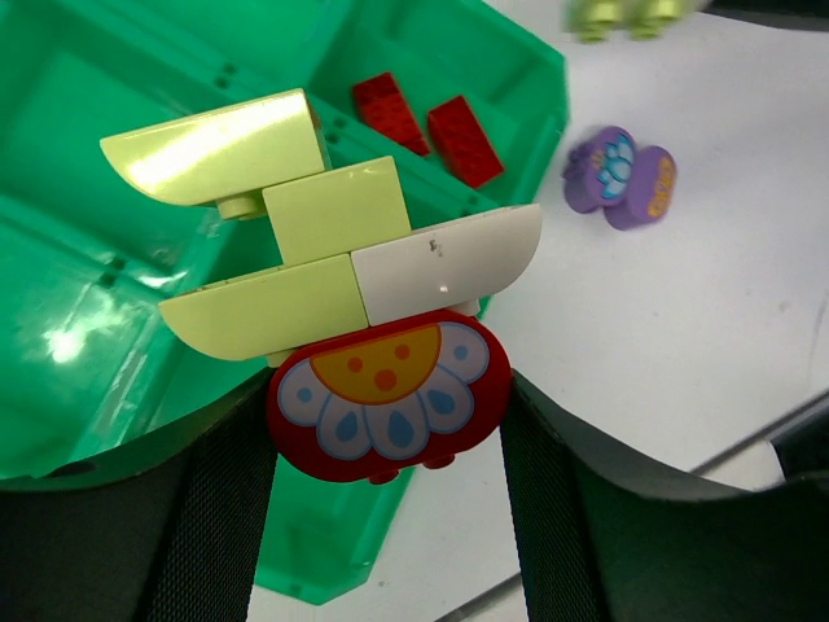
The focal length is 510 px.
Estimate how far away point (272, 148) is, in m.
0.115
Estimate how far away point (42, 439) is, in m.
0.295
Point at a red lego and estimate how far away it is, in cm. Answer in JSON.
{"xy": [461, 143], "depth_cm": 36.4}
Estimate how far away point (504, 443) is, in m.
0.137
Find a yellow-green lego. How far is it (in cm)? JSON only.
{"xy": [350, 207], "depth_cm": 11.8}
